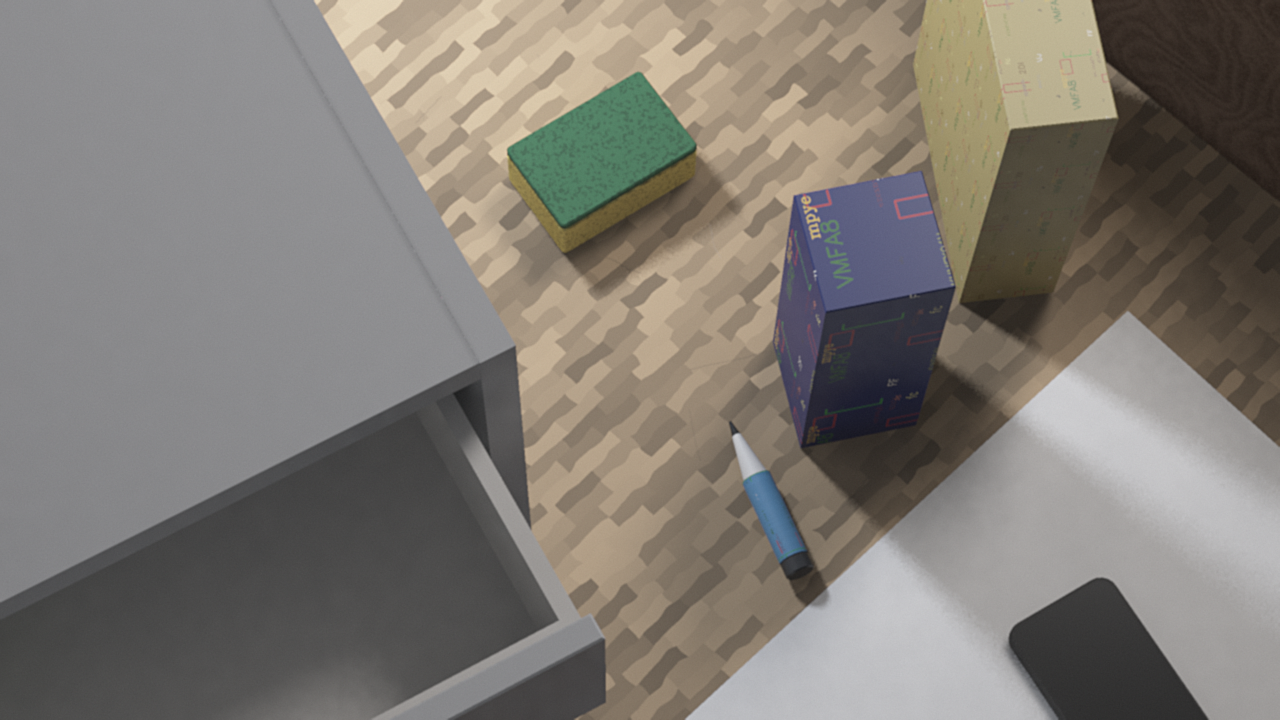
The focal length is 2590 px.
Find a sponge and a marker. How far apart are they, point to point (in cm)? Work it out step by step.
Sponge: at (601, 161), depth ≈ 155.2 cm
Marker: at (772, 511), depth ≈ 148.8 cm
Offset across the image ≈ 22.9 cm
Depth offset = 155.2 − 148.8 = 6.4 cm
Distance = √(offset across the image² + depth offset²) = √(22.9² + 6.4²) = 23.8 cm
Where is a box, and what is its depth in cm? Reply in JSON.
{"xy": [1012, 134], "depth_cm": 136.3}
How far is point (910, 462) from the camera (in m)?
1.519
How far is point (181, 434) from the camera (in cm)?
102.2
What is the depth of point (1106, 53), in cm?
173.7
